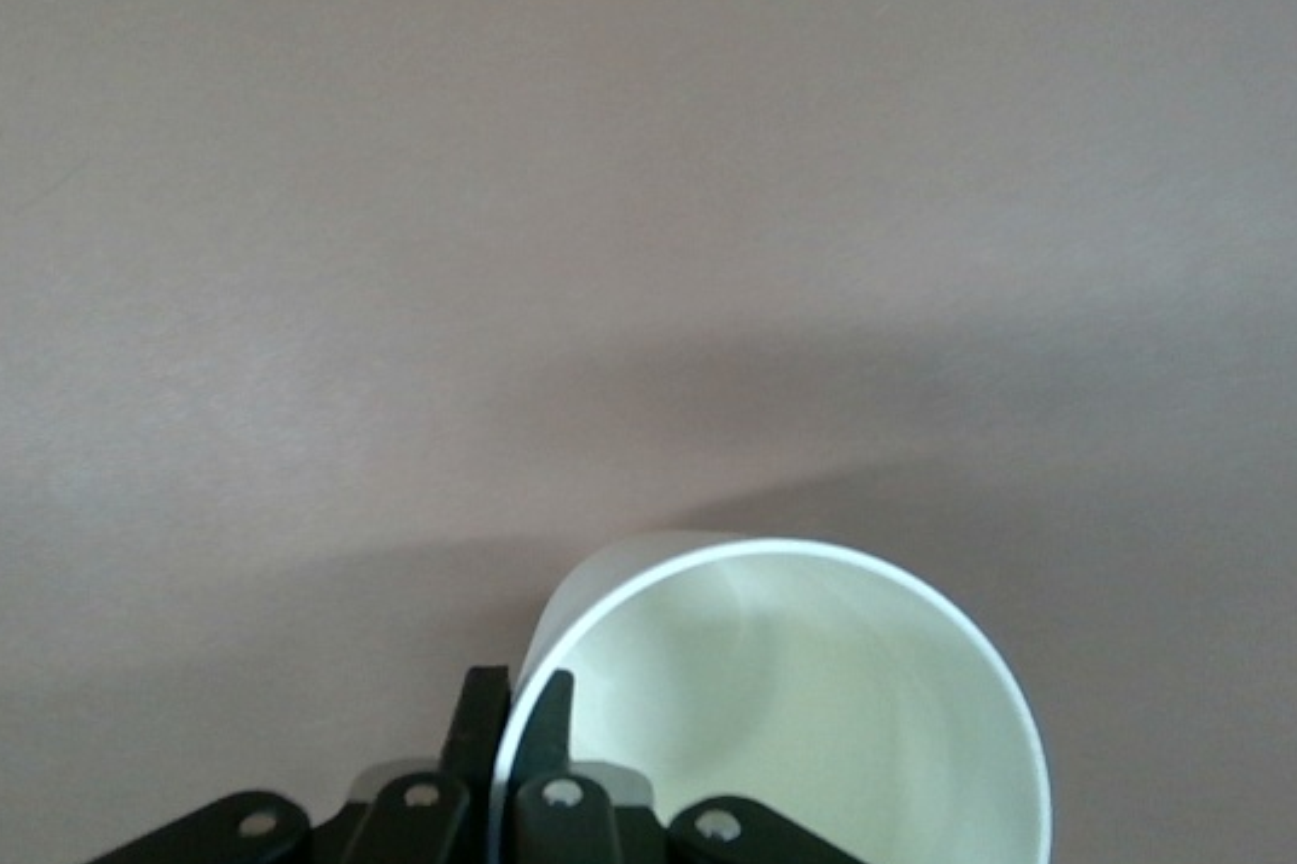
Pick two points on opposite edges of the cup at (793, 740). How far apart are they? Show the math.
Physical size ~ 8.3 cm
Opposite edges: (502, 738), (1040, 743)
Apparent size = sqrt((1040 - 502)**2 + (743 - 738)**2) = 538 px
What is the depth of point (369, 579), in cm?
24.8
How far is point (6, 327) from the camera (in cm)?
24.6
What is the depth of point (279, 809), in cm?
11.3
